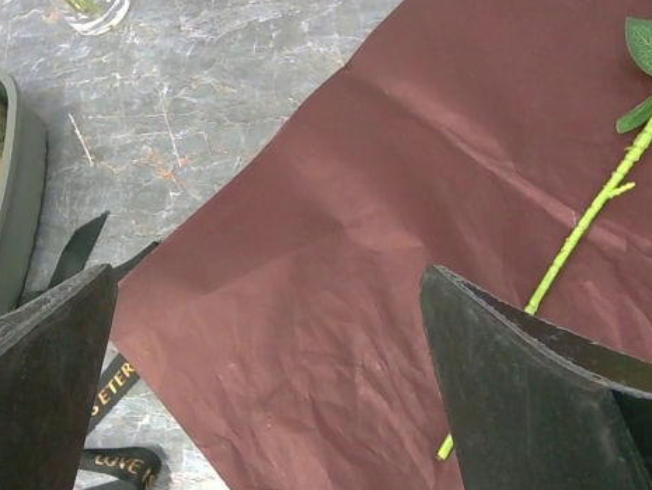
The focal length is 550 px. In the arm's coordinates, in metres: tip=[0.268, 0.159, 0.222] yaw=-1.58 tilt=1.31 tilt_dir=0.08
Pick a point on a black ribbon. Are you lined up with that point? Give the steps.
Black ribbon: pixel (133, 466)
Going straight down, the gripper lands at: (391, 372)
Error right in the picture ≈ -0.163 m
Error up in the picture ≈ -0.049 m
Picture right, in the arm's axes = (cos(yaw), sin(yaw)) = (cos(-1.58), sin(-1.58)) = (-0.009, -1.000)
Picture up, in the arm's axes = (-sin(yaw), cos(yaw)) = (1.000, -0.009)
Move = error right * picture right + error up * picture up = -0.163 * (-0.009, -1.000) + (-0.049) * (1.000, -0.009) = (-0.048, 0.163) m
New position = tip + move = (0.268, 0.159) + (-0.048, 0.163) = (0.220, 0.322) m
Distance to move = sqrt((-0.048)^2 + 0.163^2) = 0.170 m
Lined up (within 0.02 m)? 0.170 >= 0.02, so no
